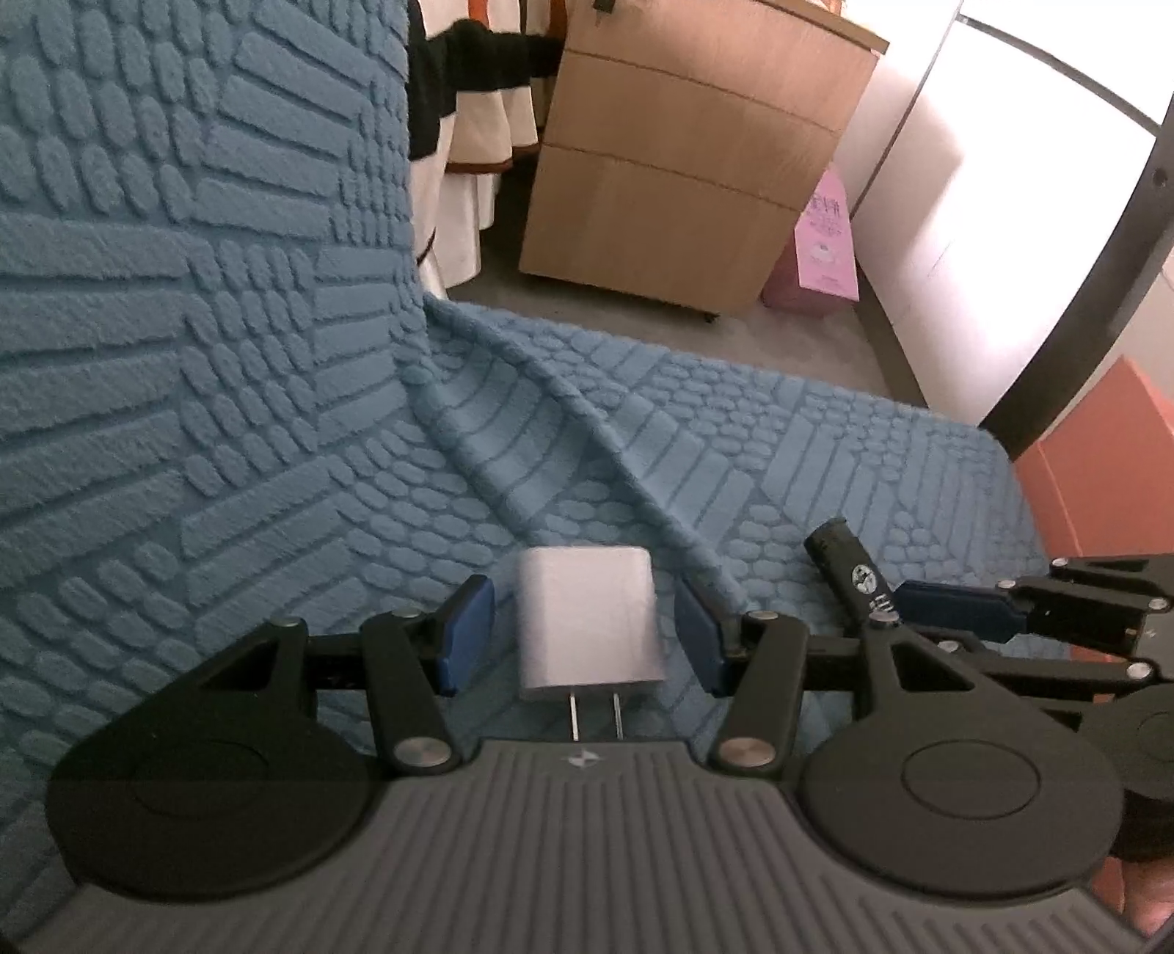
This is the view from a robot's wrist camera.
Q1. I'm about to grab the white charger block. How wide is it?
A1. 39 mm

Q2. Estimate the real-world distance between the blue cover at (246, 422) and the white charger block at (585, 601).
A2. 107 mm

Q3. For this image, determine the depth of the white charger block.
A3. 155 mm

Q4. How far is the blue cover from me, looking through this camera?
A4. 124 mm

